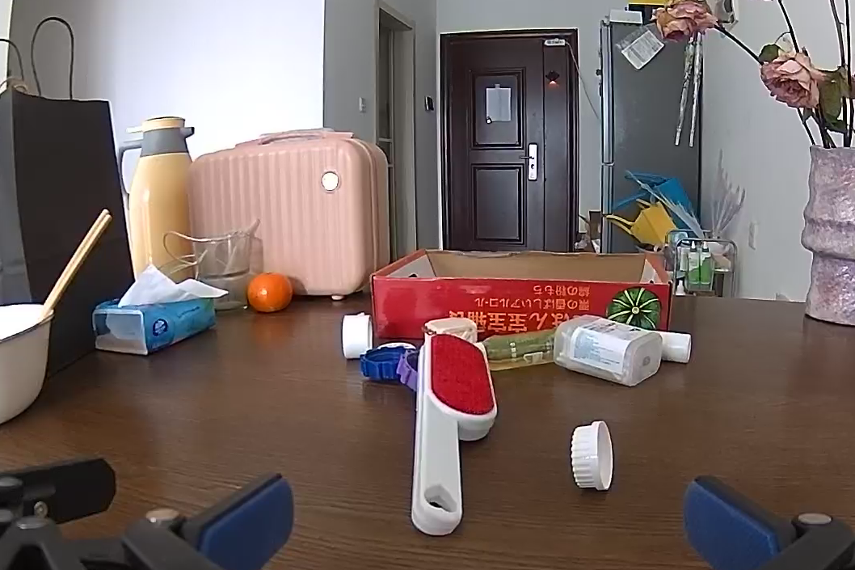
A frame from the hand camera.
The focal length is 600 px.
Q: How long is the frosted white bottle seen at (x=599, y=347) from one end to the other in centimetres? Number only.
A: 10.0
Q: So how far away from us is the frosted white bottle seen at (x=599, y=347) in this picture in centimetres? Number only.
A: 53.1
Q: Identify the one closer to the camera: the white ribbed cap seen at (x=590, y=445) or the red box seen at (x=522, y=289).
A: white ribbed cap
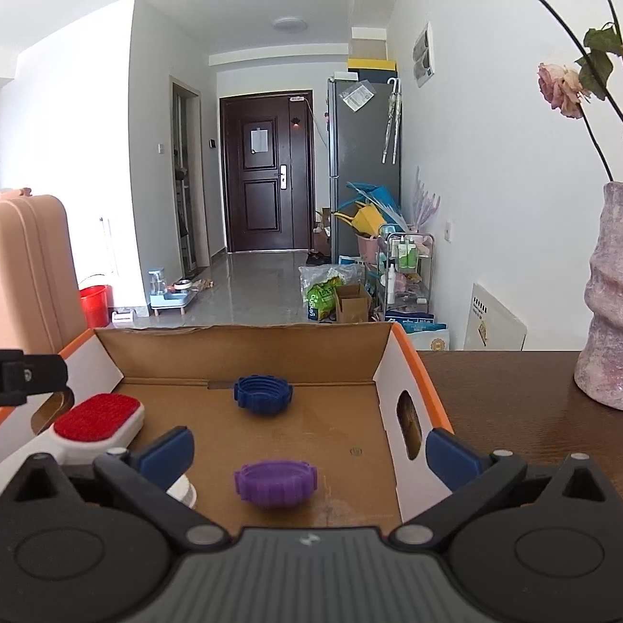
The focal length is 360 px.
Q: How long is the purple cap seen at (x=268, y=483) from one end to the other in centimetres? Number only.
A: 5.5
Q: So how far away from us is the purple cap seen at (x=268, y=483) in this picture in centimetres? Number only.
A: 22.0
